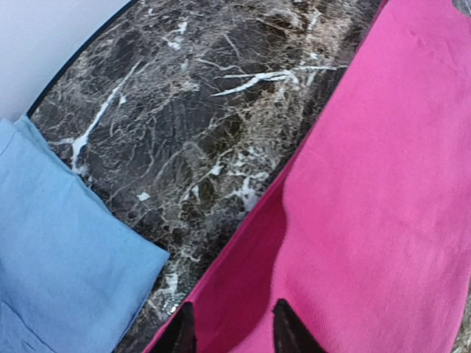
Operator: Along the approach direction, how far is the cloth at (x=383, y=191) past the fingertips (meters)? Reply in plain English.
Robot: Depth-wise, along the approach, the cloth at (x=383, y=191) lies in front of the fingers by 0.105 meters.
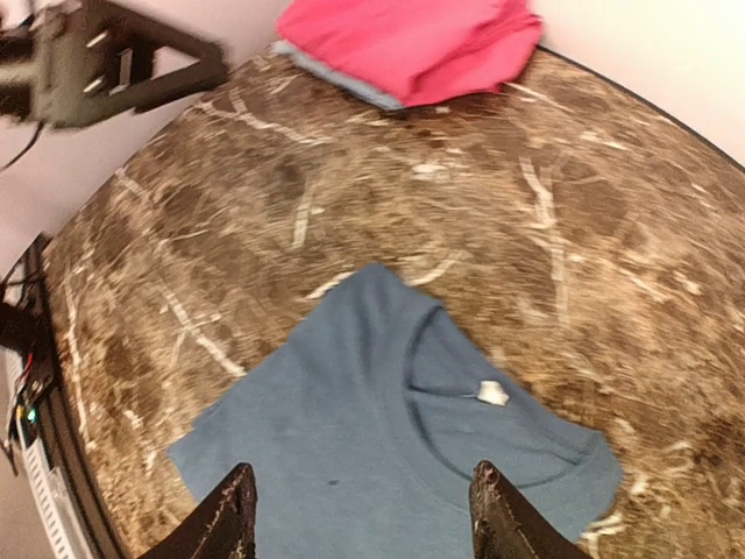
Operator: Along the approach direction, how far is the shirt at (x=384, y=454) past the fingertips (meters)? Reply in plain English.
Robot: Depth-wise, along the approach, the shirt at (x=384, y=454) lies in front of the fingers by 0.108 meters.
